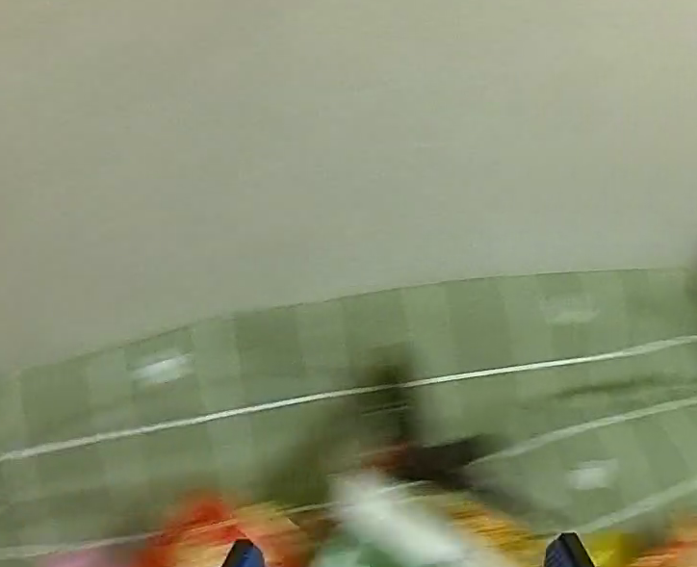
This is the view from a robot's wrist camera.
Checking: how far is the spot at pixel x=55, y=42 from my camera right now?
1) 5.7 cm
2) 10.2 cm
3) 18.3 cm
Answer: 3
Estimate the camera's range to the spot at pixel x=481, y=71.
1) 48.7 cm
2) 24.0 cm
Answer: 2
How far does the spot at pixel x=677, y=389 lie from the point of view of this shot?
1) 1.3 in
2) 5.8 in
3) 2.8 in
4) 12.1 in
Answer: 4
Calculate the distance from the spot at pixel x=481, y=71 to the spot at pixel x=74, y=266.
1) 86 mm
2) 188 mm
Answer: 2
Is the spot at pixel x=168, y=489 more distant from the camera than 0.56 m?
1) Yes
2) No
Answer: 2
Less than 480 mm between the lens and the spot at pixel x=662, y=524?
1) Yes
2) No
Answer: 1
